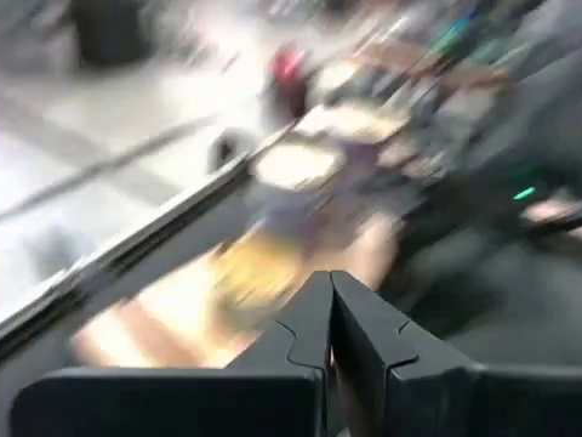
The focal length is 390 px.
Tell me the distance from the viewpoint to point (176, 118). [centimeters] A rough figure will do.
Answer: I'd estimate 283 centimeters.
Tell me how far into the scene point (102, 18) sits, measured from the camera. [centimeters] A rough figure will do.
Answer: I'd estimate 307 centimeters.
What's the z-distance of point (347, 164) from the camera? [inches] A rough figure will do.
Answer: 18 inches.
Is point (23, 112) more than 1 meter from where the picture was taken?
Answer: yes
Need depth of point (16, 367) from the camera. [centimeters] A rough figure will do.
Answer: Its depth is about 38 centimeters.
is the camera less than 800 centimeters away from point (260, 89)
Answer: yes
